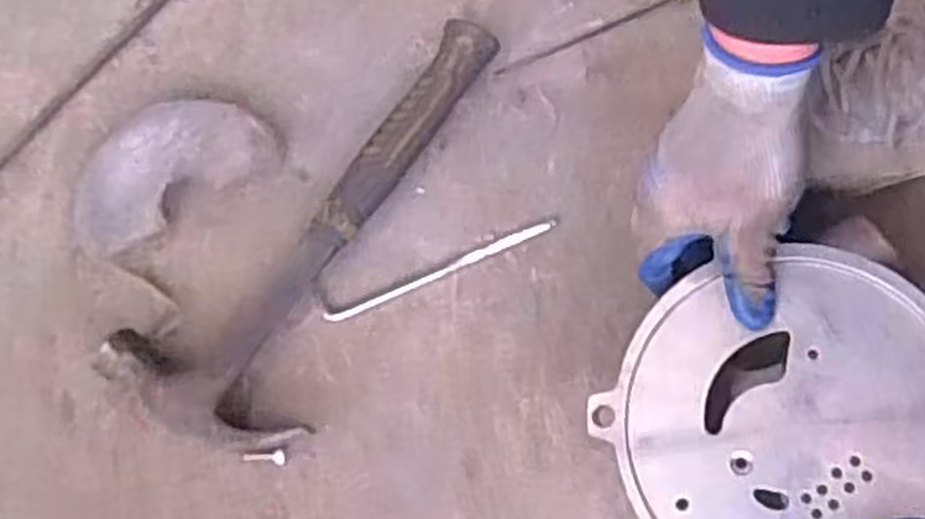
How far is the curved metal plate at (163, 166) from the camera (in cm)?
59.5
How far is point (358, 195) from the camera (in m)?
0.56
